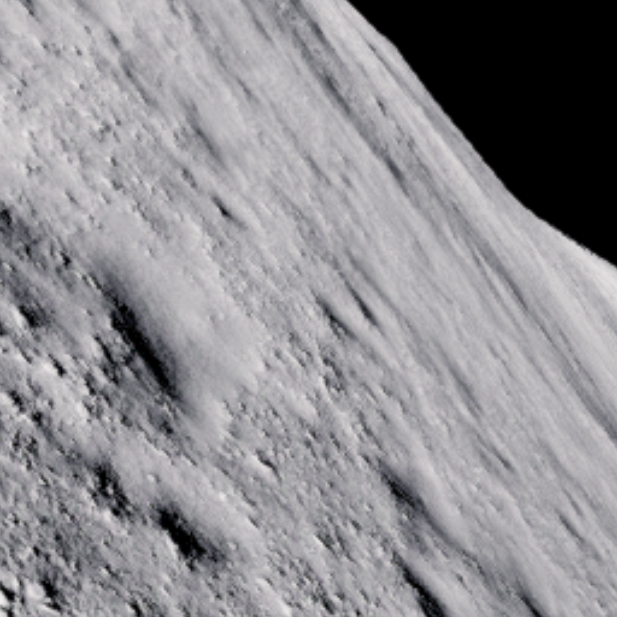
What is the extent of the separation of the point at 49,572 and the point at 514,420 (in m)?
8.70

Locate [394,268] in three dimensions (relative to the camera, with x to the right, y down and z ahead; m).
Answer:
(1.23, -0.49, 10.80)

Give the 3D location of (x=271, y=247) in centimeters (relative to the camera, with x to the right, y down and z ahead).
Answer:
(-30, -52, 745)

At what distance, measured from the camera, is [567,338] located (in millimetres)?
23669

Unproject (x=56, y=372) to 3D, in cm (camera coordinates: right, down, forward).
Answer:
(-114, 32, 372)

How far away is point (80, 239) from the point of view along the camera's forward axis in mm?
4887

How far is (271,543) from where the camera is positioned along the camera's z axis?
3.92 m

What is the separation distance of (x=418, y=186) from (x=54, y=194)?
44.3 ft

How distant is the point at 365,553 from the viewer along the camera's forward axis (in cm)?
457

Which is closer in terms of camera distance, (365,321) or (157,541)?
(157,541)

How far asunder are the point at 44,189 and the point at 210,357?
4.51 ft

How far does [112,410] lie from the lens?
3800 millimetres

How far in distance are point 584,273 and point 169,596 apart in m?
48.4

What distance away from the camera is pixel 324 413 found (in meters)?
5.72

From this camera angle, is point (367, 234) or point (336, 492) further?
point (367, 234)

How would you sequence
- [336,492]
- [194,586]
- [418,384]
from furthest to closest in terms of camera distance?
1. [418,384]
2. [336,492]
3. [194,586]

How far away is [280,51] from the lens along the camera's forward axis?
14.7 m

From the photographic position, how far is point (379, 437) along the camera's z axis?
20.3ft

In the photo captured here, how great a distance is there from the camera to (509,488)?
7.98m

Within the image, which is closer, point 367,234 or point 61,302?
point 61,302

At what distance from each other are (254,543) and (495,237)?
22500mm

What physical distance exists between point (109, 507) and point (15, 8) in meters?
4.79

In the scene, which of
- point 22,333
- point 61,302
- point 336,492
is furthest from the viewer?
point 336,492
